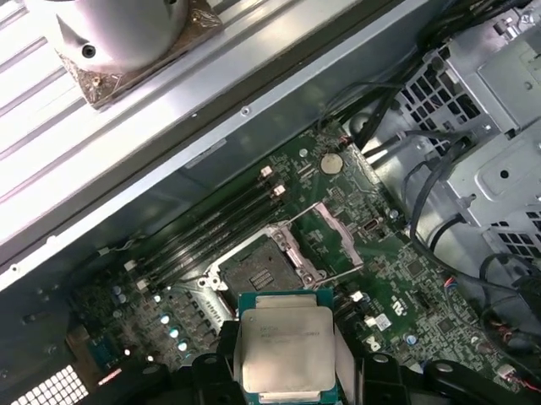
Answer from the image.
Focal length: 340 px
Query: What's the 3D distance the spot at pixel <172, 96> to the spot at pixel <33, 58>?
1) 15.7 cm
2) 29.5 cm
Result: 1
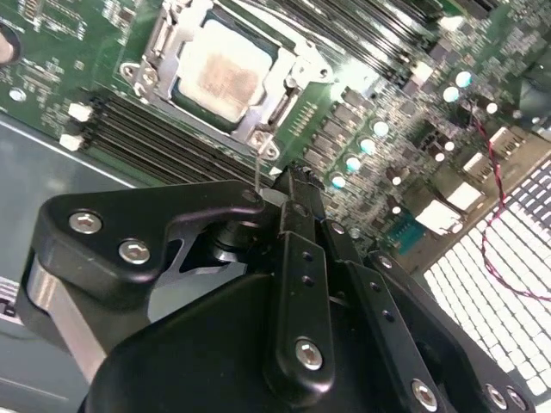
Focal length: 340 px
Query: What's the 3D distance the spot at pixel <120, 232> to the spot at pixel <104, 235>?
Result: 0.3 cm.
